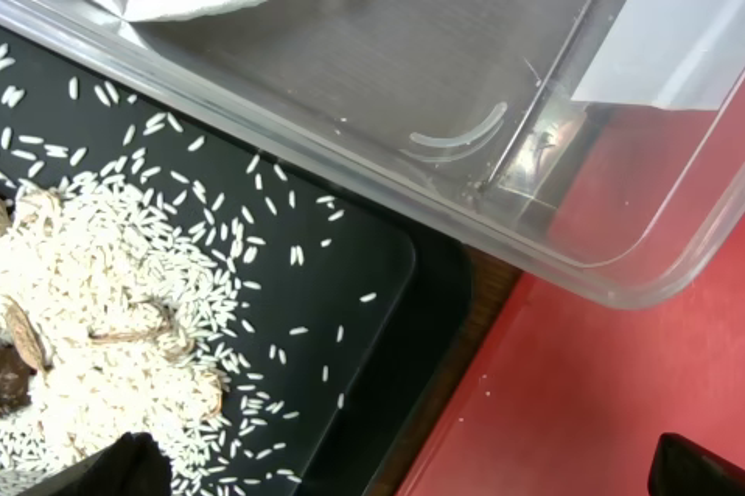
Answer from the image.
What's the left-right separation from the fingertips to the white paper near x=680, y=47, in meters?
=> Maybe 0.074 meters to the right.
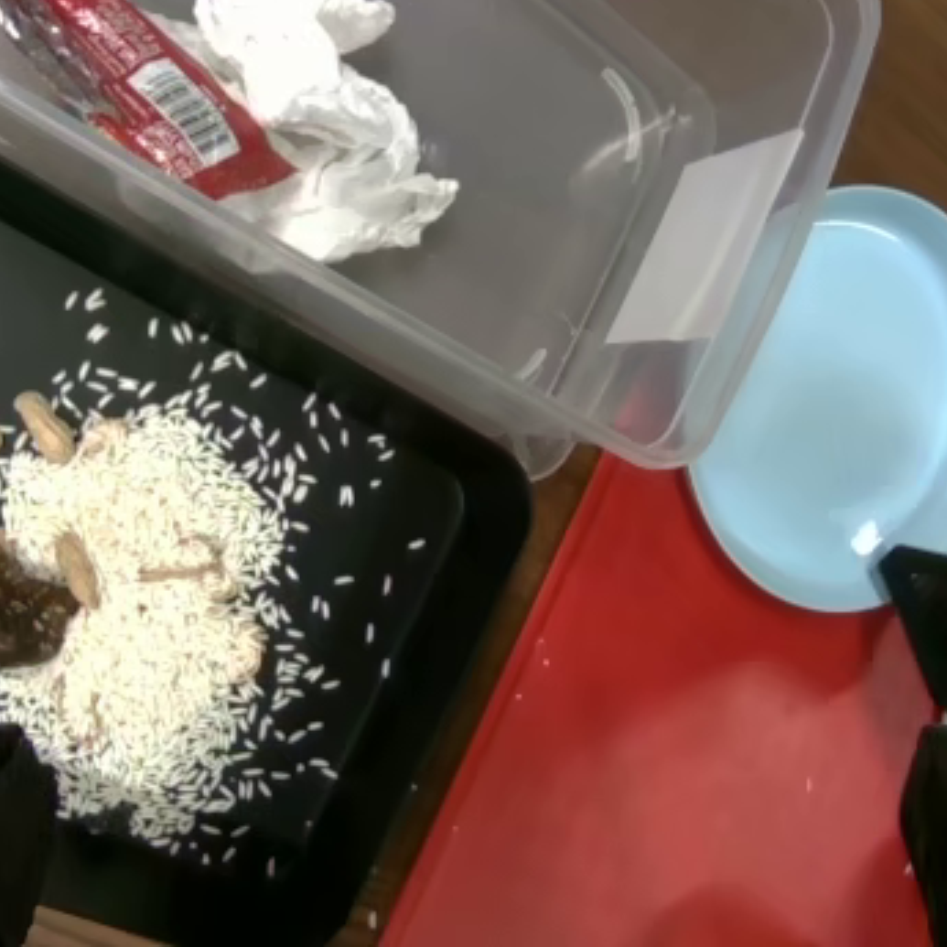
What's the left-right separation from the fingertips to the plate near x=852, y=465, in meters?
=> Maybe 0.176 meters to the right.
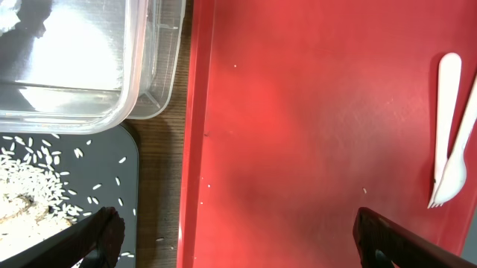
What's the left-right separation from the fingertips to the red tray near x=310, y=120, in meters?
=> Maybe 0.064 meters to the right.
